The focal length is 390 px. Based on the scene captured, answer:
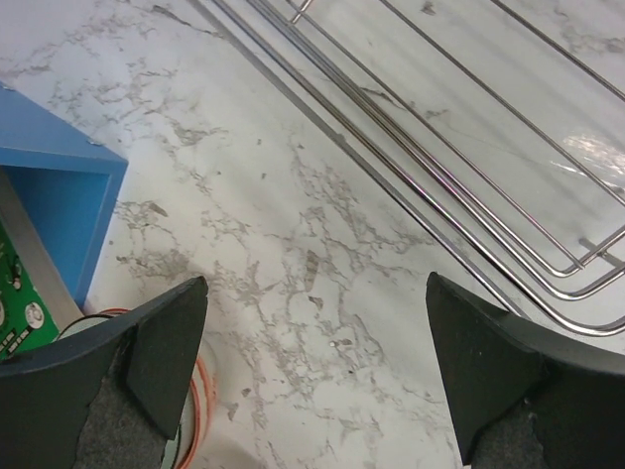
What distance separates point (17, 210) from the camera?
0.349 m

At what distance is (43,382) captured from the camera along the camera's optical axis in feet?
0.206

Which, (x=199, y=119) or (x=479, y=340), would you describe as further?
(x=199, y=119)

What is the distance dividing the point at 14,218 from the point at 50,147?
119 mm

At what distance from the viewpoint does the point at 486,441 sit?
0.094 m

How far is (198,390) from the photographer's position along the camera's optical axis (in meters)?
0.226

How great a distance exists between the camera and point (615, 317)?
0.186 meters

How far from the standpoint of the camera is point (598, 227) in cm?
18.6

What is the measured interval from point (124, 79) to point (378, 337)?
276mm

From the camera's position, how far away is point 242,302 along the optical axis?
0.909ft

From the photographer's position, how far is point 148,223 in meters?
0.310

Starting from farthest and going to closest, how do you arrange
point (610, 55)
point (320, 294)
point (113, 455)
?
point (320, 294), point (610, 55), point (113, 455)

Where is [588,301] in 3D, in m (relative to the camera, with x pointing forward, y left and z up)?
(0.190, -0.139, -0.034)

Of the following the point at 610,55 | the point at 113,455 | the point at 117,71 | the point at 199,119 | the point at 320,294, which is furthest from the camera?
the point at 117,71

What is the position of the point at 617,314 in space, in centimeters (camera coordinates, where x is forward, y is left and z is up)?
(18.5, -15.0, -3.9)

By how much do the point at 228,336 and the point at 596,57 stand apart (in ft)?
0.898

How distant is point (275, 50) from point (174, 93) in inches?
3.48

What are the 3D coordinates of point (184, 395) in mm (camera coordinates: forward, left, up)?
(124, 41, -51)

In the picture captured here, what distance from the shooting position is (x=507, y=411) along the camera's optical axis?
0.083 meters

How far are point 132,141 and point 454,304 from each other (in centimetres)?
28.6

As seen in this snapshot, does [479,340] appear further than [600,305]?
No

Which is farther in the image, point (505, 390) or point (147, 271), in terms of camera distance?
point (147, 271)

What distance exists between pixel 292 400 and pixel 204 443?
9.2 cm
